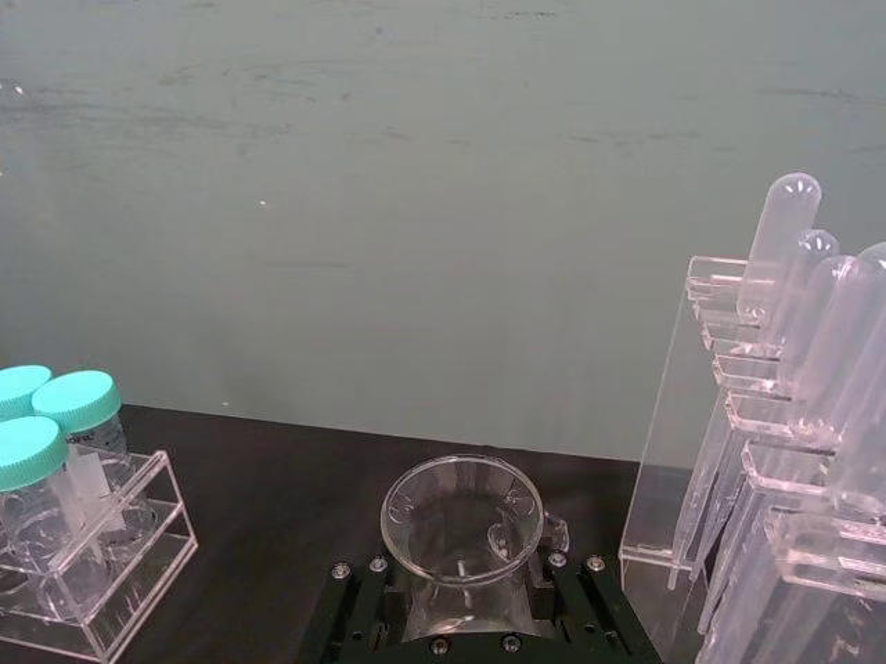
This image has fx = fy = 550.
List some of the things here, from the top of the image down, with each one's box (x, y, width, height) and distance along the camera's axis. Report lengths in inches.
- clear plastic test tube: [738, 173, 84, 153], 6.7 in
- clear acrylic tube rack: [620, 173, 266, 491], 5.4 in
- clear plastic test tube: [761, 230, 78, 117], 6.2 in
- clear plastic test tube: [777, 256, 87, 141], 5.6 in
- clear acrylic bottle holder: [0, 451, 198, 213], 10.4 in

